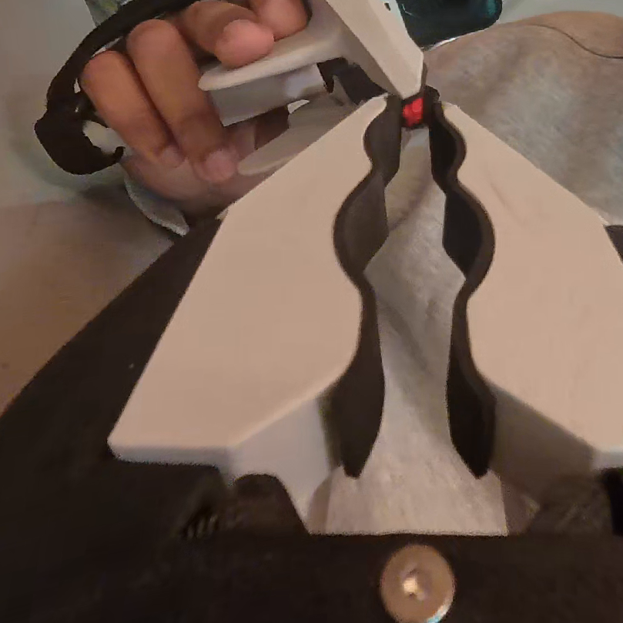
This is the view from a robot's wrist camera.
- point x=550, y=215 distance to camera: 9.1 centimeters
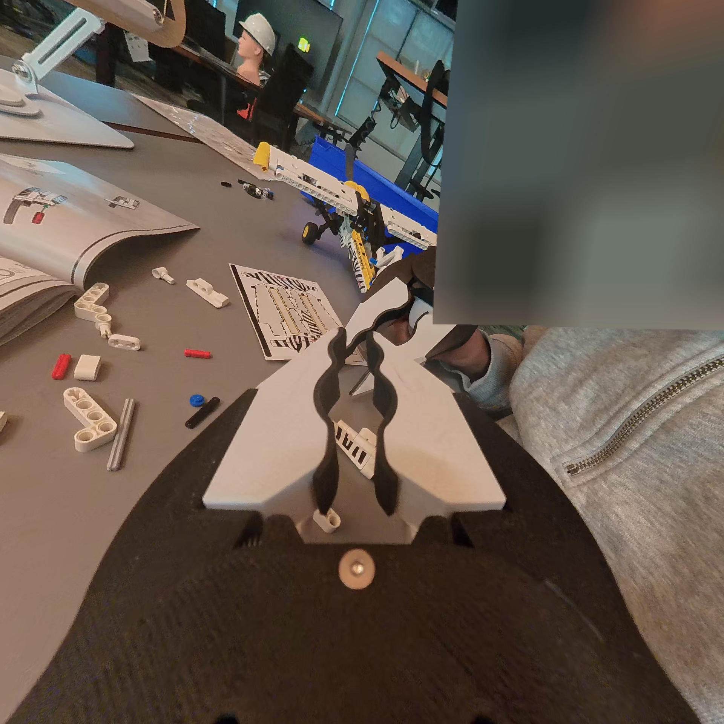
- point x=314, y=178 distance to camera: 36.1 centimeters
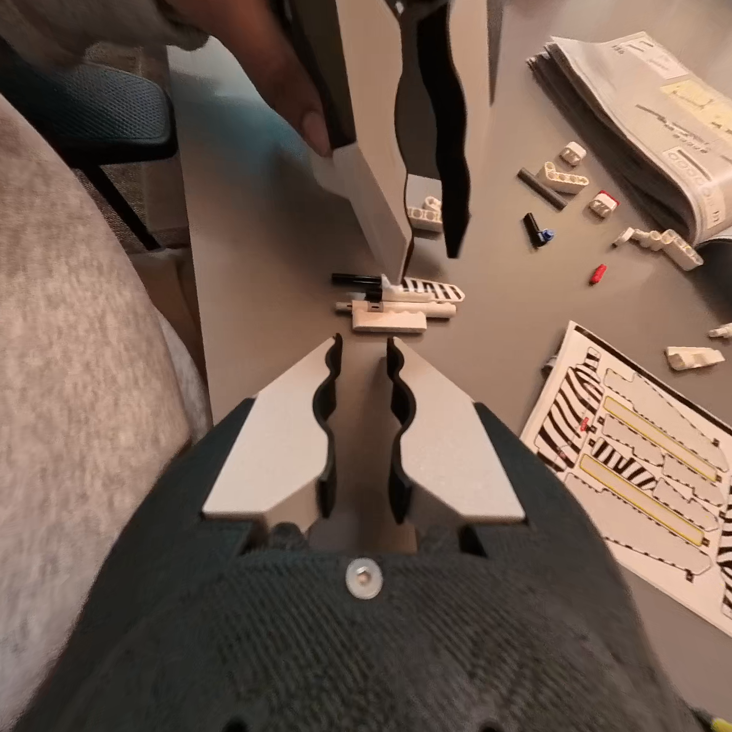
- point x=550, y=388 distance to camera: 16.5 centimeters
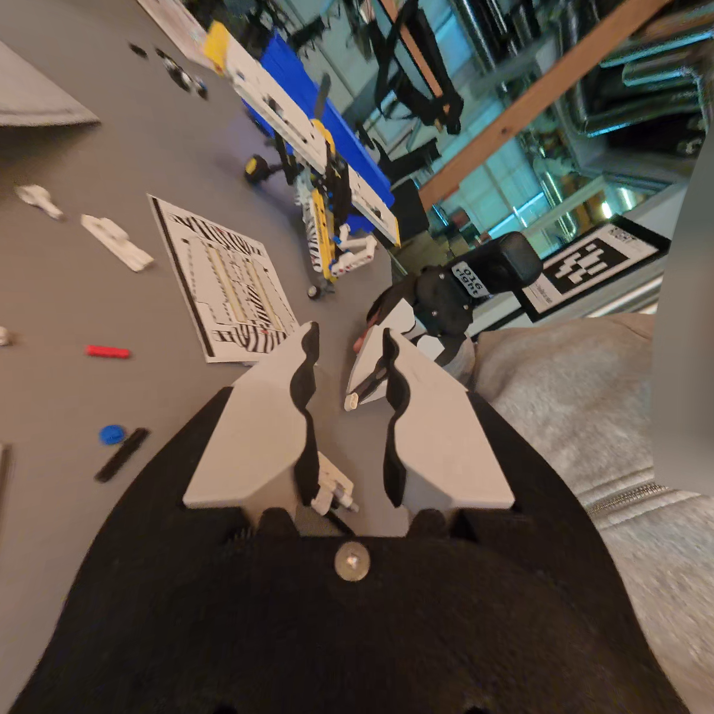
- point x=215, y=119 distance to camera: 38.5 centimeters
